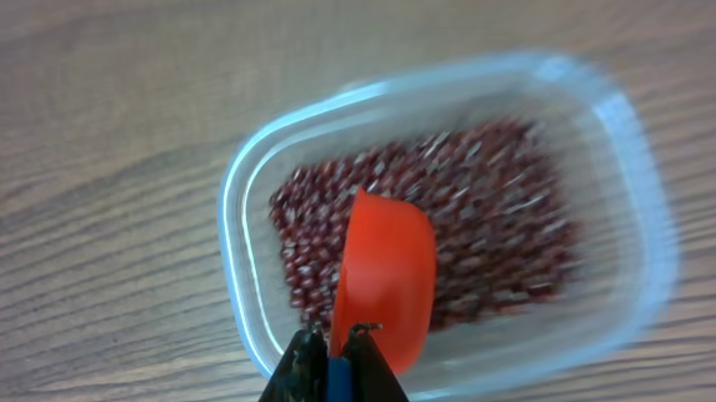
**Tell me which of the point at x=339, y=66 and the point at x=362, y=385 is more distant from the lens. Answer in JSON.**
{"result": "point at x=339, y=66"}

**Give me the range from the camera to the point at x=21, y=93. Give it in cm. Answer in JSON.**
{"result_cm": 24.6}

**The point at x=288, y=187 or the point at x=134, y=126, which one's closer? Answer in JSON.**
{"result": "point at x=288, y=187"}

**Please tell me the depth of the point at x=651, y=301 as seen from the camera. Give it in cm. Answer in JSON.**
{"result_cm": 21.3}

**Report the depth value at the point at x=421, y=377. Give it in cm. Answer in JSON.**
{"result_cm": 21.3}

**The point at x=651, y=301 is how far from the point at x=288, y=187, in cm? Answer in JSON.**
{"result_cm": 19.5}

